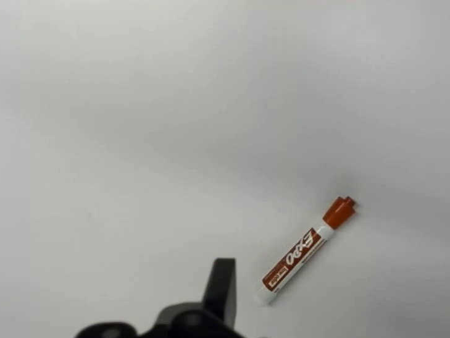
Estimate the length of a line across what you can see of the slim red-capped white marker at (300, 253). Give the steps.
Real size ≈ 12.1 cm
Edges: (256, 300), (351, 199)
Apparent size = √((351 - 256)² + (300 - 199)²) = 139 px
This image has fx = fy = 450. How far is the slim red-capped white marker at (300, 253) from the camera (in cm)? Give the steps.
Depth = focal length · real size / apparent size = 450 · 12.1 / 139 = 39.2 cm
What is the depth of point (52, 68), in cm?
38.7
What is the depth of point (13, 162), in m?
0.407
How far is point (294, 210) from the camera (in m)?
0.392
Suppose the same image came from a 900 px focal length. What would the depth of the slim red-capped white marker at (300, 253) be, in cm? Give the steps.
Depth = focal length · real size / apparent size = 900 · 12.1 / 139 = 78.3 cm
